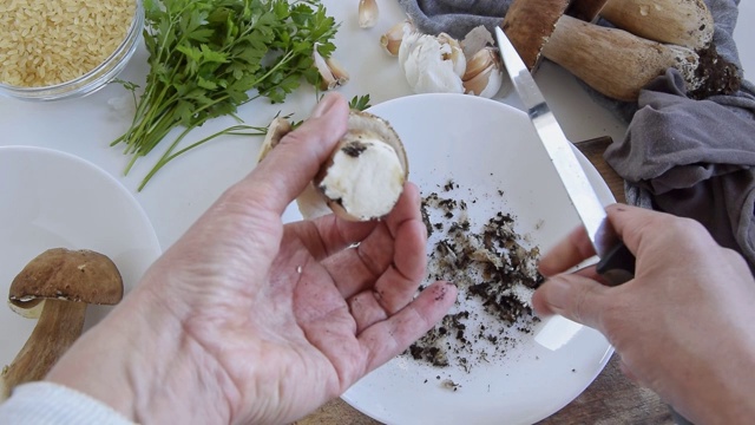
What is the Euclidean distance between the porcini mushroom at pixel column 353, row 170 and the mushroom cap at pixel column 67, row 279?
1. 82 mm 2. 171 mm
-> 2. 171 mm
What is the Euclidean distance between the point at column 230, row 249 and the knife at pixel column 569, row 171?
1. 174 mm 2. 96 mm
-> 1. 174 mm
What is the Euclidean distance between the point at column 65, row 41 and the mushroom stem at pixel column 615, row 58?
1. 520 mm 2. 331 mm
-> 2. 331 mm
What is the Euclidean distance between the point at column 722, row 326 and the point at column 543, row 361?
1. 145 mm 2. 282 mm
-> 1. 145 mm
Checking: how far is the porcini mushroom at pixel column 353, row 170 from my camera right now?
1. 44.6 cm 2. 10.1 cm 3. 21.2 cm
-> 1. 44.6 cm
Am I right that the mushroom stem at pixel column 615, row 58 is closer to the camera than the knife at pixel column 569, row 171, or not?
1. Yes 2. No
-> 2. No
